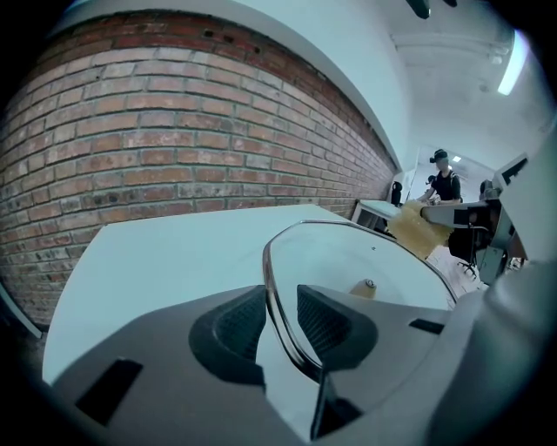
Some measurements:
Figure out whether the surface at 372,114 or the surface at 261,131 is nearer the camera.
surface at 261,131
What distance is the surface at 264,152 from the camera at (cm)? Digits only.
50.4
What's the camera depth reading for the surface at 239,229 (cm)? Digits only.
32.1
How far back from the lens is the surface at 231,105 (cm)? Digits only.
35.2
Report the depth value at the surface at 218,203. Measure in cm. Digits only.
48.1
